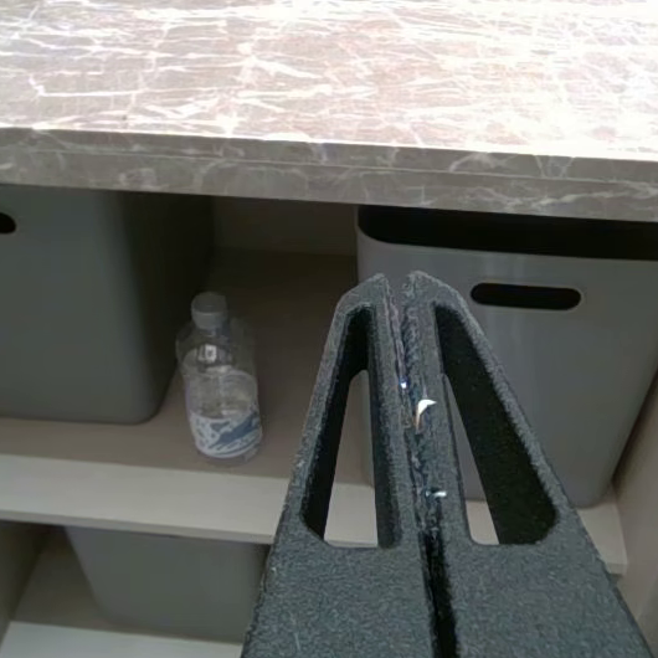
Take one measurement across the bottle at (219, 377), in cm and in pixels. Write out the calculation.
Real size: about 6.6 cm
Edges: (184, 384), (254, 372)
Size in pixels = sqrt((254 - 184)^2 + (384 - 372)^2) = 71 px
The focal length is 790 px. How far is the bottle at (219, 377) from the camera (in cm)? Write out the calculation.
Depth = focal length * real size / size in pixels = 790 * 6.6 / 71 = 73.4 cm
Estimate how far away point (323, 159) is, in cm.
42.2
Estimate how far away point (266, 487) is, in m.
0.778
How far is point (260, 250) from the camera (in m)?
1.058
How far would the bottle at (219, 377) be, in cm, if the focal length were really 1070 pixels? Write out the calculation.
Depth = focal length * real size / size in pixels = 1070 * 6.6 / 71 = 99.5 cm
